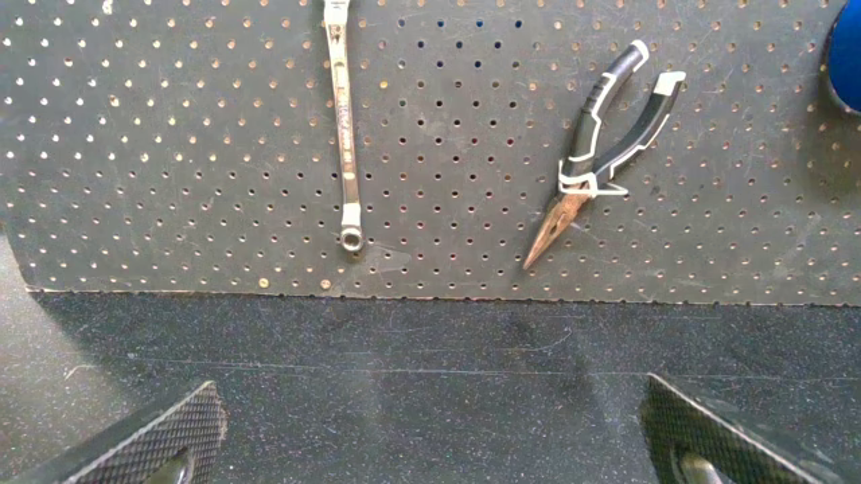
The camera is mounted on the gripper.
In this image, the black pegboard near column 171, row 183 sits on the gripper's left.
In this image, the shiny metal wrench sits on the gripper's left.
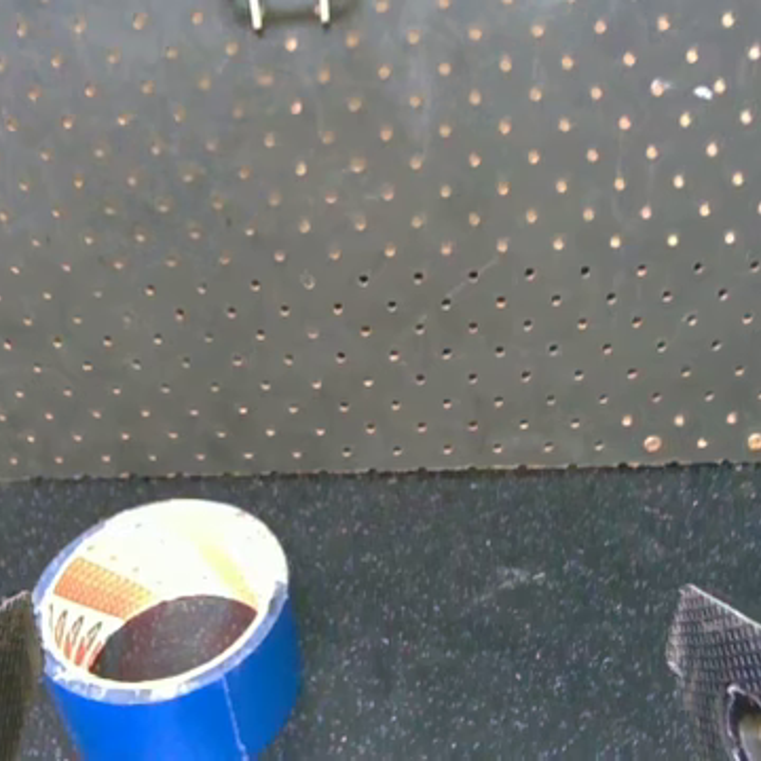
In this image, the tape roll sits on the gripper's left.
In this image, the pegboard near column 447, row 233 sits on the gripper's right.
